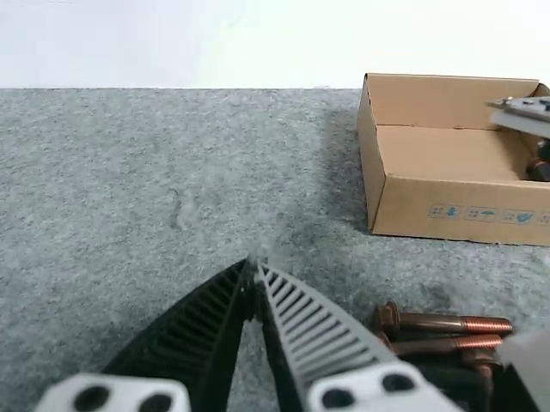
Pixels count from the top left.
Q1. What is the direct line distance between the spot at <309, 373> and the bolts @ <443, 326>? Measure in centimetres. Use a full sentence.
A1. The vector from the spot at <309, 373> to the bolts @ <443, 326> has a length of 15.6 centimetres.

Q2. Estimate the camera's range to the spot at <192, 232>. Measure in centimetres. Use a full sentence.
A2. Relative to the camera, the spot at <192, 232> sits at a depth of 27.2 centimetres.

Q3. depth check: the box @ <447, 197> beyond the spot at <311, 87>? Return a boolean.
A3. false

